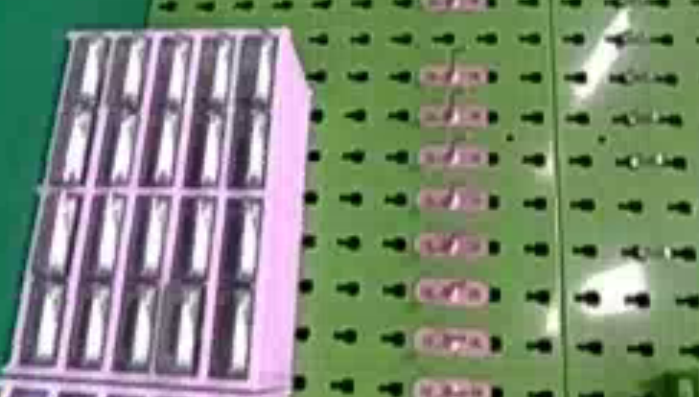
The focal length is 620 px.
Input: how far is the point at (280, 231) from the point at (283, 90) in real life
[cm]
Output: 13.4 centimeters.
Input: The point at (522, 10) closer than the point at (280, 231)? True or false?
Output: False.
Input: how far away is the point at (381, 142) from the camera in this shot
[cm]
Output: 70.2 centimeters.
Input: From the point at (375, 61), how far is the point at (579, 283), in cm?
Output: 33.4 centimeters.
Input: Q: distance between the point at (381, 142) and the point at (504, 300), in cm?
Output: 21.8 centimeters.
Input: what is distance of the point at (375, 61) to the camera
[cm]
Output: 73.0 centimeters.
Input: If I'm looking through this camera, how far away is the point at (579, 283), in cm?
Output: 64.0 centimeters.
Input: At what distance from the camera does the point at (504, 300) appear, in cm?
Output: 64.2 centimeters.
